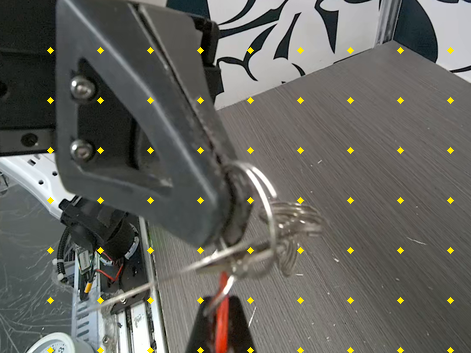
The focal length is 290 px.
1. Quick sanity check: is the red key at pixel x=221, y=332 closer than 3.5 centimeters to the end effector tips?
Yes.
